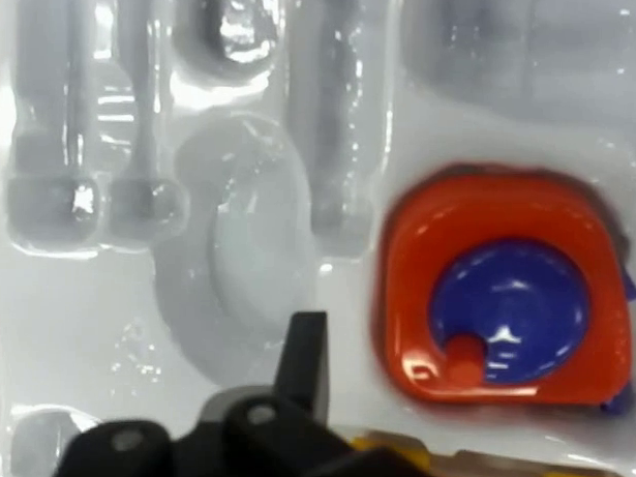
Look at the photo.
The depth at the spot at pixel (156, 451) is 107mm.
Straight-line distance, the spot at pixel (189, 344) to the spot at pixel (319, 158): 58mm.
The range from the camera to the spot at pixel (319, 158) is 182mm.
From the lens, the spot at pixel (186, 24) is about 184mm away.
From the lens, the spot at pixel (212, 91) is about 185mm away.
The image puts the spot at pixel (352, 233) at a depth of 182mm.
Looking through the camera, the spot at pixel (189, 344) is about 197mm away.
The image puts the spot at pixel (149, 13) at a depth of 186mm.
